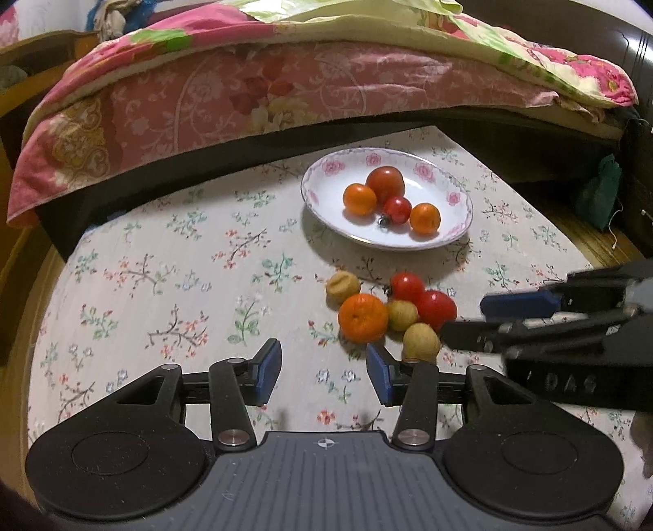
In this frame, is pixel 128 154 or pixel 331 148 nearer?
pixel 128 154

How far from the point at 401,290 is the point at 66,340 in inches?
11.73

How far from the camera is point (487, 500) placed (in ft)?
0.125

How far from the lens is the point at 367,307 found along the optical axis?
0.211m

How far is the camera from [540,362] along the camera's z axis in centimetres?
9.2

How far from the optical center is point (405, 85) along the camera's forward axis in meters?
0.366

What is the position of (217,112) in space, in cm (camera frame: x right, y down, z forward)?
(-12.8, -19.4, 30.7)

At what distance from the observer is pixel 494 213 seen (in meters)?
0.343

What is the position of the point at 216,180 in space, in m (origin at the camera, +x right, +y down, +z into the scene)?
(-0.136, -0.119, 0.346)

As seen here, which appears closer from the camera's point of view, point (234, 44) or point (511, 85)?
point (234, 44)

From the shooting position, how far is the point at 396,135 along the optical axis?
41.2 centimetres

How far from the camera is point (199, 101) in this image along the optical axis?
0.292 metres

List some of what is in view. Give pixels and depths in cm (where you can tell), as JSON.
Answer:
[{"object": "pink floral quilt", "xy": [252, 90], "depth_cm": 30.7}, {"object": "green bag", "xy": [600, 196]}]

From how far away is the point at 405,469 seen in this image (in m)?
0.051

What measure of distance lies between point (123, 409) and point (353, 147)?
1.339ft

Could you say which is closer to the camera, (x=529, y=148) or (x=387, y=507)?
(x=387, y=507)

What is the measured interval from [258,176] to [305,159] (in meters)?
0.067

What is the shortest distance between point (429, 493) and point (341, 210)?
0.295m
